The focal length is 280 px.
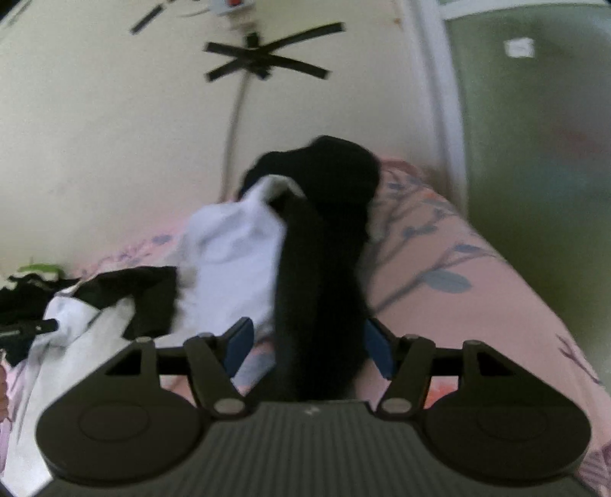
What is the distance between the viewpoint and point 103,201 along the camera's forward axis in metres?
0.456

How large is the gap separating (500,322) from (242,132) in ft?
1.396

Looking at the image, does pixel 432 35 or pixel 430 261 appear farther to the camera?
pixel 432 35

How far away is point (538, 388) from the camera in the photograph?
0.170 ft

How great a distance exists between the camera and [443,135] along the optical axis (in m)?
0.411

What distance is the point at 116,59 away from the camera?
309 mm

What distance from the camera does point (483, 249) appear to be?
20.2 centimetres

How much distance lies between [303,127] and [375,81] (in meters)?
0.137

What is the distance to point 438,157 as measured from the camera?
433 mm

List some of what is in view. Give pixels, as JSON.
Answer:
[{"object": "long black garment", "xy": [325, 268]}]

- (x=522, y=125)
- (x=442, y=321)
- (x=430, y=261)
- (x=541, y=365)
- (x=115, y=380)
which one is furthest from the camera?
(x=522, y=125)

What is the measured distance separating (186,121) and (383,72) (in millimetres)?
323

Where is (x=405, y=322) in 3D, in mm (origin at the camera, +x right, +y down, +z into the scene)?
(61, 40, 175)

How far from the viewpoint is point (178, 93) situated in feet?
1.193

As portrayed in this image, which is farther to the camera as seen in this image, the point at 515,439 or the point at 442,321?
the point at 442,321

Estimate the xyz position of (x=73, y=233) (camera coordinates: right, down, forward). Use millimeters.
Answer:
(-556, -62, 488)

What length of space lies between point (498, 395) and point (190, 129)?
1.614 feet

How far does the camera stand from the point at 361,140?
0.424 meters
